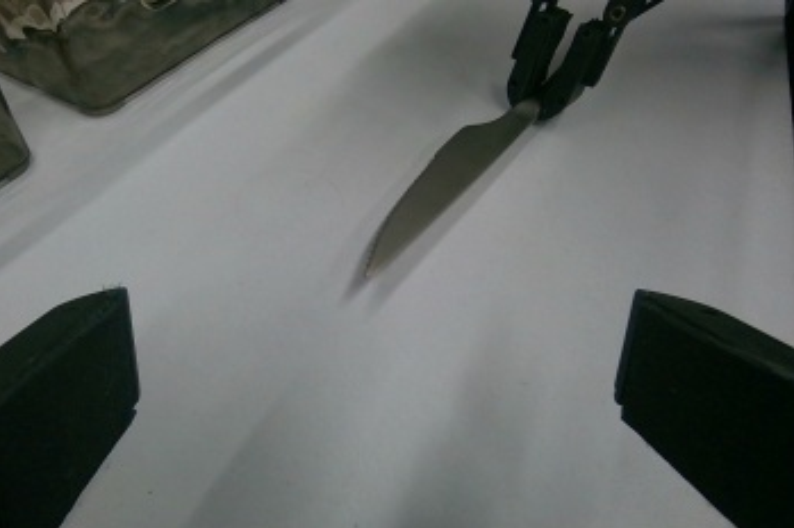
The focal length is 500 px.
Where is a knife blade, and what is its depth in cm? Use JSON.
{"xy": [478, 144], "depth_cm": 20.7}
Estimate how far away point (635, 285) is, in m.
0.170
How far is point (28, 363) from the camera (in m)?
0.064
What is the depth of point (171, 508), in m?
0.118
